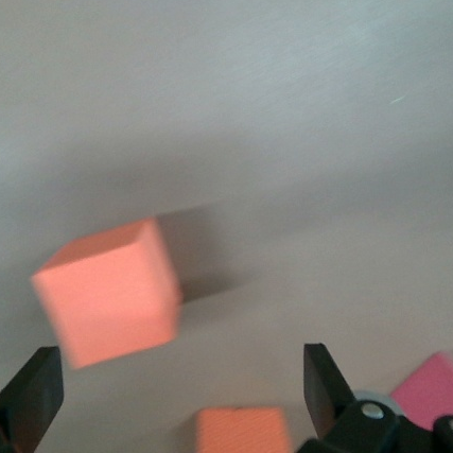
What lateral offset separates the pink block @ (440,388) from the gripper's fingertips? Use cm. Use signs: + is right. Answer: 16.9
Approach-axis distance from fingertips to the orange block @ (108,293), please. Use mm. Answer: 61
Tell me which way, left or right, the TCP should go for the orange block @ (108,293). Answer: left
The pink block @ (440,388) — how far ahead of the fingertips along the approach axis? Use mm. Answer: 104
